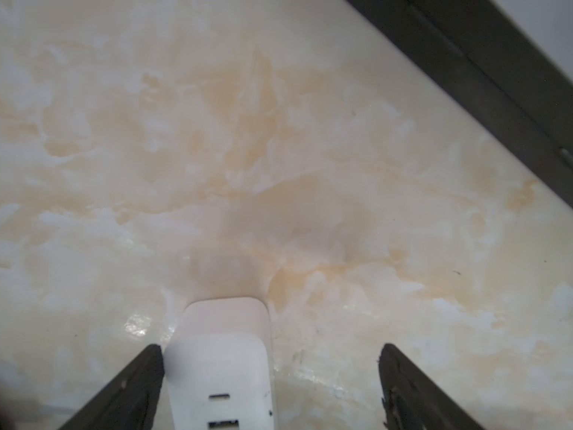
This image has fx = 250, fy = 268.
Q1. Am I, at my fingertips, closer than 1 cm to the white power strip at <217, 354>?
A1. No

